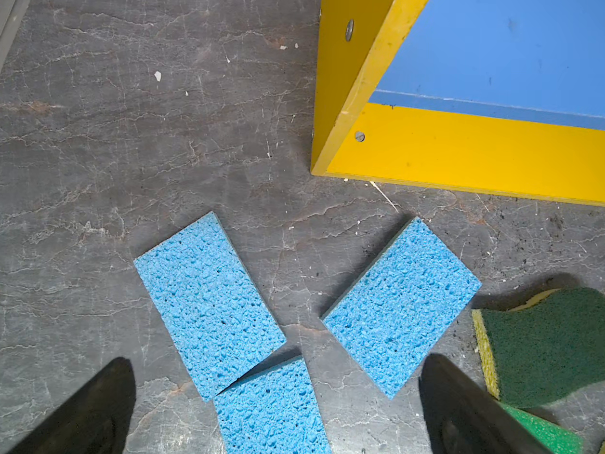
Question: Work out how far left or right the dark-green wavy sponge at (x=552, y=345) is from the claw. Report lengths in centimeters. Tell me briefly.
Answer: Maybe 22.0 cm right.

Question: Robot self-check: advance 8.5 cm in gripper direction; still short of the dark-green wavy sponge at (x=552, y=345)? Write 1 for yes and 0 for no.
Answer: 1

